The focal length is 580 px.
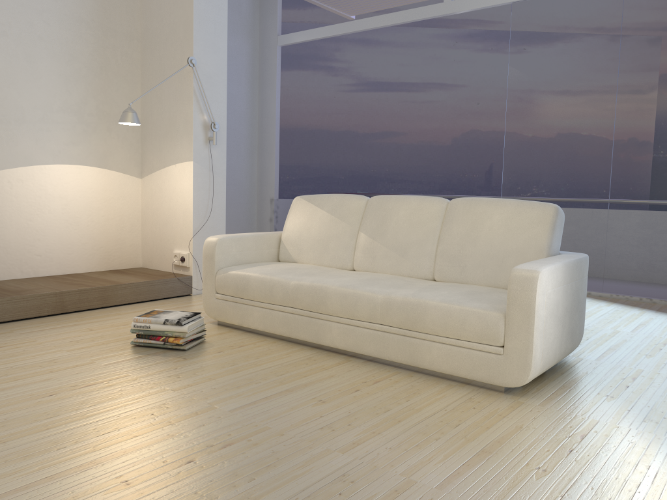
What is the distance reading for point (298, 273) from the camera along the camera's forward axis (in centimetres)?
345

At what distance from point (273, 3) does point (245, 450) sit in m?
6.74

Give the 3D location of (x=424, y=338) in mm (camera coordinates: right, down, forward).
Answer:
(433, 420, 2751)

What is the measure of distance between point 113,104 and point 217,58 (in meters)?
0.96

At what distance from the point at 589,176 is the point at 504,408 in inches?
140

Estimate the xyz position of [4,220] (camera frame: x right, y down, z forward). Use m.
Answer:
(-2.39, -0.22, 4.21)

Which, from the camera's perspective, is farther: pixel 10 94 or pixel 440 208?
pixel 10 94

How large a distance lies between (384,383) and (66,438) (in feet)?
4.35

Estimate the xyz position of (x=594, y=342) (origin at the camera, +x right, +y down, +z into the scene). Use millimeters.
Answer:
(1581, 563, 3501)

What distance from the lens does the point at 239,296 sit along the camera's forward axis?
353 cm

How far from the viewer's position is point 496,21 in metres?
11.2

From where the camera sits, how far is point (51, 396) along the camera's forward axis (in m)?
2.36

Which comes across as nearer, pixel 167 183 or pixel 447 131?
pixel 167 183

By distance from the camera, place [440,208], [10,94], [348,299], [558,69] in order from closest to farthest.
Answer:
1. [348,299]
2. [440,208]
3. [10,94]
4. [558,69]

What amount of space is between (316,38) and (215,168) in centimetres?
304

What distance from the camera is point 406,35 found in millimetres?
10778

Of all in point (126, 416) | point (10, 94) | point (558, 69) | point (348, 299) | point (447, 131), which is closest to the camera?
point (126, 416)

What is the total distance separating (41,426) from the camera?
2058 millimetres

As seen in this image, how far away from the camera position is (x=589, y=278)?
5281mm

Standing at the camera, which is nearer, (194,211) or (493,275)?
(493,275)

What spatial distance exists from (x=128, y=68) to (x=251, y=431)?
3.85m

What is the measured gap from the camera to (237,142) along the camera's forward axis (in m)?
7.47

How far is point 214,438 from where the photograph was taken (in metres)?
2.00
